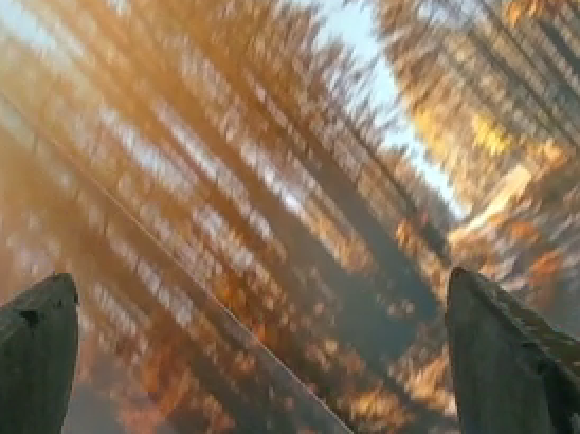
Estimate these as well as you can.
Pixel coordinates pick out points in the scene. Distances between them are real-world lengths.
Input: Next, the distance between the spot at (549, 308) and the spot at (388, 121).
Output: I'd say 75mm.
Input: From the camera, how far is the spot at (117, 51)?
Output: It's 209mm away.
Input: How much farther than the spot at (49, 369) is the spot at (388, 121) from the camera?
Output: The spot at (388, 121) is 93mm farther back.
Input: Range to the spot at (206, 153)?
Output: Roughly 219mm from the viewpoint.
